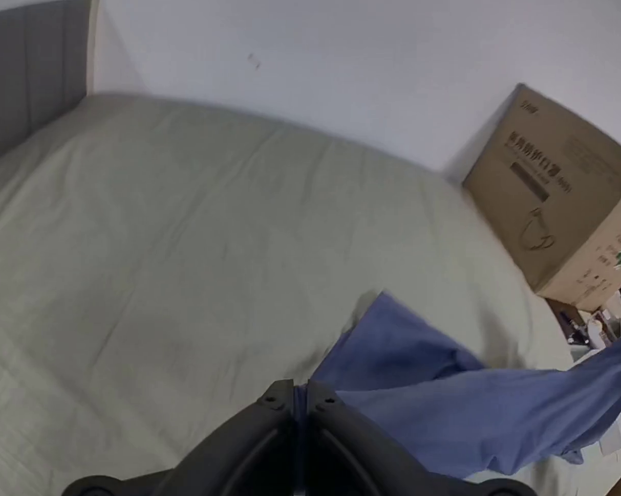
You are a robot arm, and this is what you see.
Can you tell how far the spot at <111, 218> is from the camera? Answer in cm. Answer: 39.9 centimeters from the camera.
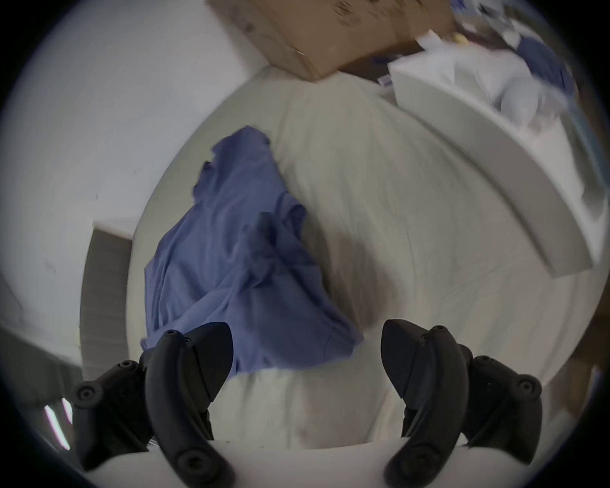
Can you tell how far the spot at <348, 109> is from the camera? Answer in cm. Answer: 22.3 centimeters from the camera.
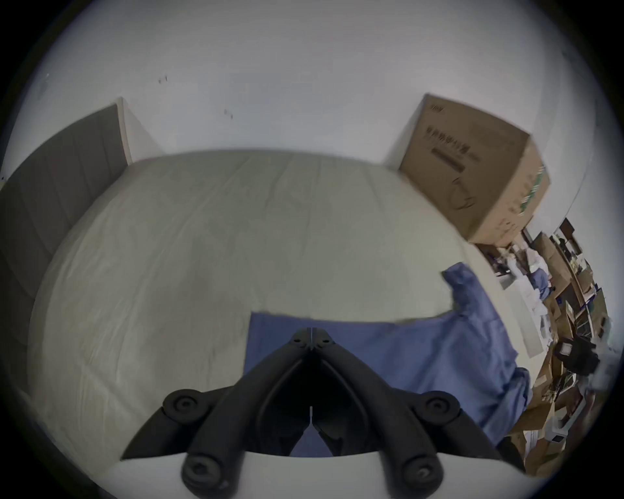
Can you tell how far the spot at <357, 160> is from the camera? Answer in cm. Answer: 83.7 centimeters from the camera.
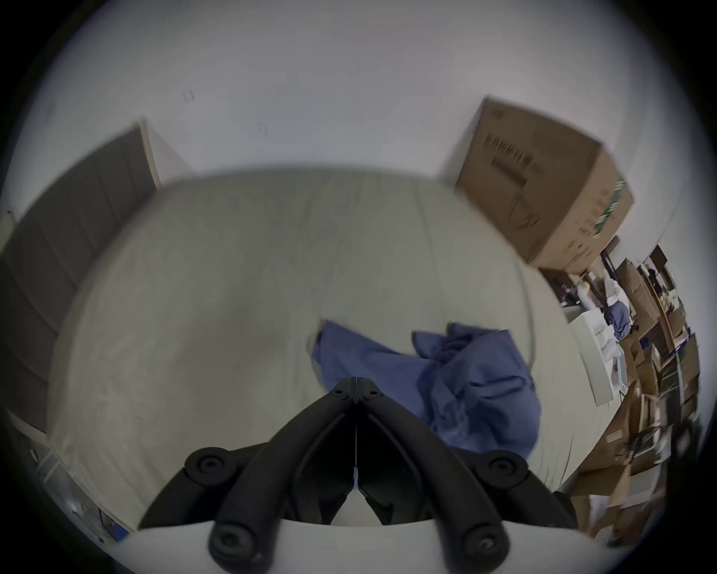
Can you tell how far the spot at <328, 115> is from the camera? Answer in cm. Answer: 64.5 centimeters from the camera.
